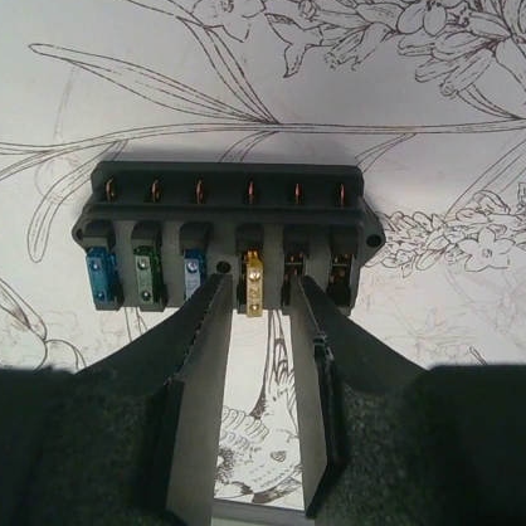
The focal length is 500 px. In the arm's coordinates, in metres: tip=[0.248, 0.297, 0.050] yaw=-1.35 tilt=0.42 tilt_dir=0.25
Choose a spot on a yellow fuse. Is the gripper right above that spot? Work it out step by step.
Yellow fuse: at (254, 271)
Spot straight below the gripper: (251, 264)
Error right in the image ≈ 0.001 m
Error up in the image ≈ -0.002 m
Image right, in the arm's axes = (cos(yaw), sin(yaw)) = (cos(-1.35), sin(-1.35)) = (0.219, -0.976)
Image up, in the arm's axes = (-sin(yaw), cos(yaw)) = (0.976, 0.219)
Move = error right · image right + error up · image up = 0.001 · (0.219, -0.976) + (-0.002) · (0.976, 0.219) = (-0.002, -0.001) m
Goal = tip + move = (0.248, 0.297) + (-0.002, -0.001) = (0.246, 0.296) m
Distance to move = √((-0.002)² + (-0.001)²) = 0.002 m
Lined up (within 0.02 m)? 0.002 < 0.02, so yes
